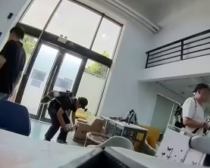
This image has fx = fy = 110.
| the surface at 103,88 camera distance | 4.1 m |
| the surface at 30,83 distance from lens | 3.2 m |
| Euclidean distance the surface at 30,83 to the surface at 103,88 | 2.4 m |
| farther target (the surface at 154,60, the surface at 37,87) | the surface at 154,60 |
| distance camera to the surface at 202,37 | 2.7 m |
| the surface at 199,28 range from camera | 2.8 m |
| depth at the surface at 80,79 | 3.8 m |
